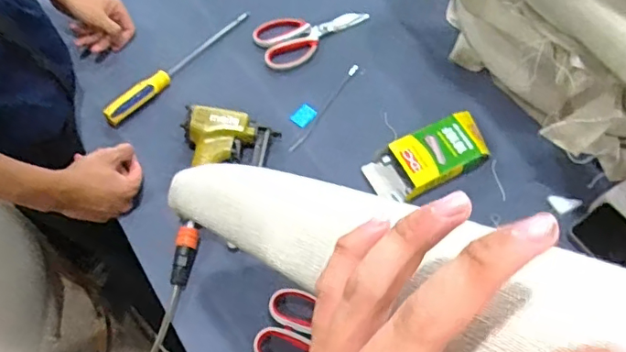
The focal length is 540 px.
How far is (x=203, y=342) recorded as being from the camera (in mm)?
709

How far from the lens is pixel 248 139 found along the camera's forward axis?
77.9 centimetres

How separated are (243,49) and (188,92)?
12.0cm

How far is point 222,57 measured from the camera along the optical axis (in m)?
0.866

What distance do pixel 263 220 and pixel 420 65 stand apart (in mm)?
560

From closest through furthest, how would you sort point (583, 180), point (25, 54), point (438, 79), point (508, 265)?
point (508, 265)
point (25, 54)
point (583, 180)
point (438, 79)

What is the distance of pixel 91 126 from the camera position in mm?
803

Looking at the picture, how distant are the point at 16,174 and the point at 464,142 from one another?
57.8 centimetres

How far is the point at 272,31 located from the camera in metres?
0.893

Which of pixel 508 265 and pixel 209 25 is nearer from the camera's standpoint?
pixel 508 265

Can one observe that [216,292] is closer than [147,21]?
Yes

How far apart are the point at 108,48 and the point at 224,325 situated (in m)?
0.481

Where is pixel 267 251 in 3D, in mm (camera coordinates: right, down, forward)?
(-30, 49, 355)

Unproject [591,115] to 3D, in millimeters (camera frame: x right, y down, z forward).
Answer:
(348, -76, 679)

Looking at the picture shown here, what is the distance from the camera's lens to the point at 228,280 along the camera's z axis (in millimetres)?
726

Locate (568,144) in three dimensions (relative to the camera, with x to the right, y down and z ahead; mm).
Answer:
(327, -40, 695)

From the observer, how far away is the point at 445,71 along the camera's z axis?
2.809 ft

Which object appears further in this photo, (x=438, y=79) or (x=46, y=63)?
(x=438, y=79)

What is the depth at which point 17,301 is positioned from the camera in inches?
35.52

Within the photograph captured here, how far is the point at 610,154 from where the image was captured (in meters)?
0.733

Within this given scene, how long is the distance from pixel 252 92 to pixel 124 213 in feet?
0.856

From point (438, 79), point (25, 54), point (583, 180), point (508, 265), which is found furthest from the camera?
point (438, 79)

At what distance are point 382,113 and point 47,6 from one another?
546mm
